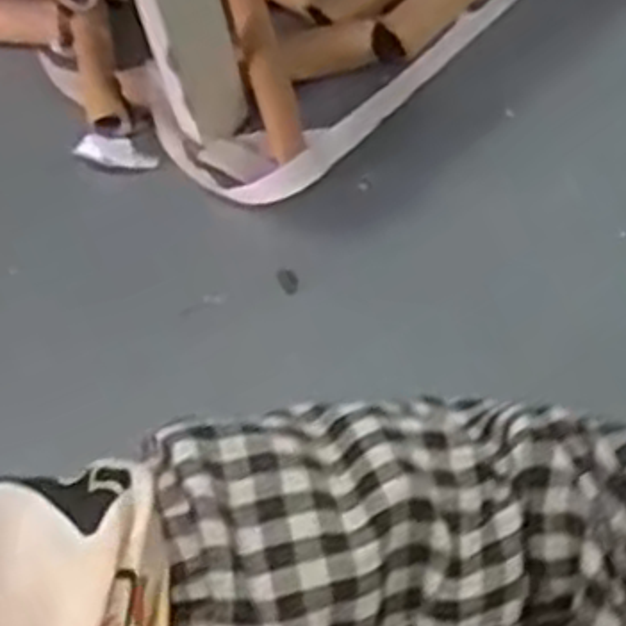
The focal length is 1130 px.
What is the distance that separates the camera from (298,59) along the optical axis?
1.051 metres

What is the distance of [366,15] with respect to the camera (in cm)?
110.2

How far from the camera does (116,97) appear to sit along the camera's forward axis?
1090mm

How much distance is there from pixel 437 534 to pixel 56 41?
0.912 meters

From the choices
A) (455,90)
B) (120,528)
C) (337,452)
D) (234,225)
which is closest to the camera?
(120,528)

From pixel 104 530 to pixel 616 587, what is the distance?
0.154 meters

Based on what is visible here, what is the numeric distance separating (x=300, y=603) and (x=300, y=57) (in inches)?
31.21

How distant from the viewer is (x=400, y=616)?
34.5 cm

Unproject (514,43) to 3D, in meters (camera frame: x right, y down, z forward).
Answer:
(0.195, -0.258, 1.095)

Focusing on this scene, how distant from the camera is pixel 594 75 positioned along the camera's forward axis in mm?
1037

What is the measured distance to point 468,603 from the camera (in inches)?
13.12

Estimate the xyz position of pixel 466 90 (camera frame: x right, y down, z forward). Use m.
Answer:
(0.142, -0.204, 1.049)

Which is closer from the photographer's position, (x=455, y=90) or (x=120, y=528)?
(x=120, y=528)

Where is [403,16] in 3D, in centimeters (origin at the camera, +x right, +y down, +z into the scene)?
(8.8, -27.8, 109.2)

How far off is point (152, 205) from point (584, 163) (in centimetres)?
37.8

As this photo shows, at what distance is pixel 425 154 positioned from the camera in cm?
100.7

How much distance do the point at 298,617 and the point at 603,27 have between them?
892 millimetres

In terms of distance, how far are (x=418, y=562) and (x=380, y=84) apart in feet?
2.611

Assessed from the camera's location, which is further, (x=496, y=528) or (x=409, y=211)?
(x=409, y=211)

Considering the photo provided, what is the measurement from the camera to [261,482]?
1.108ft

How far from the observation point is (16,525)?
0.991 feet

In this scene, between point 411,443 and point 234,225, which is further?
point 234,225

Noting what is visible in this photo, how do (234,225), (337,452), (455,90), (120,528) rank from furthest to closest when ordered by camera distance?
1. (455,90)
2. (234,225)
3. (337,452)
4. (120,528)
